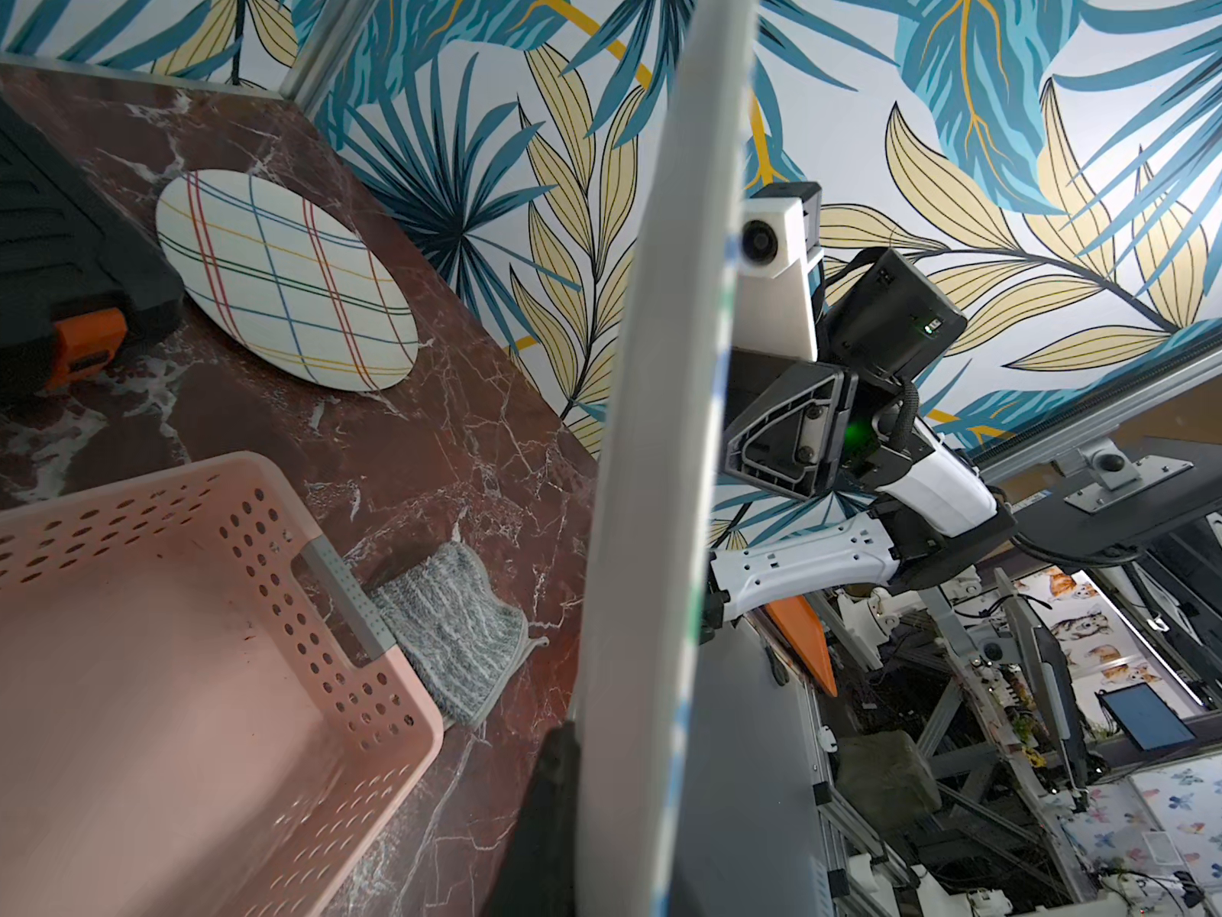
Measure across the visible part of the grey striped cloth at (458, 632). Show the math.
True size ≈ 12.4 cm
Edge pixels: (407, 570), (504, 687)
Size in the image = √((504 − 407)² + (687 − 570)²) = 152 px
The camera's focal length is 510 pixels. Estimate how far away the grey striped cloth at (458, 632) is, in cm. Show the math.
Distance from the camera = focal length × true size ÷ size in the image = 510 × 12.4 ÷ 152 = 41.6 cm
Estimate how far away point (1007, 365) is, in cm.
70.3
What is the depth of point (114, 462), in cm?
33.3
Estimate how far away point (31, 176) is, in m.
0.304
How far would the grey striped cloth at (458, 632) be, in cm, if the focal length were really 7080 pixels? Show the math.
Distance from the camera = focal length × true size ÷ size in the image = 7080 × 12.4 ÷ 152 = 577.6 cm
